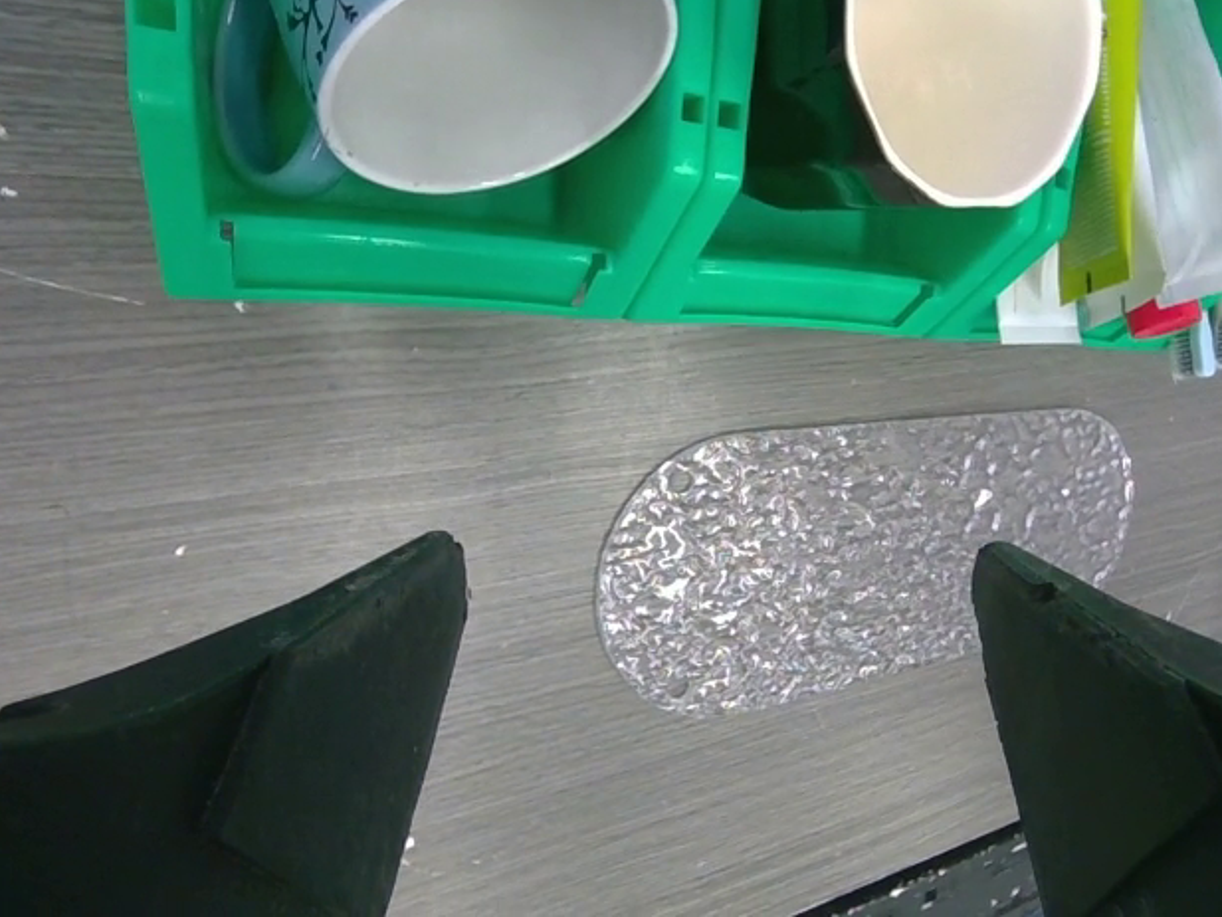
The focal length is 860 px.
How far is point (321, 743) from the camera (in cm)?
9.6
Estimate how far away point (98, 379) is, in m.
0.23
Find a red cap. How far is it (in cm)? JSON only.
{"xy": [1153, 321], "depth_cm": 32.8}
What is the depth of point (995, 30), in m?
0.21
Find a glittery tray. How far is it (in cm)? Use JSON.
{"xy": [797, 535], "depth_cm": 35.2}
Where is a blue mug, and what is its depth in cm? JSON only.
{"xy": [476, 70], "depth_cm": 20.9}
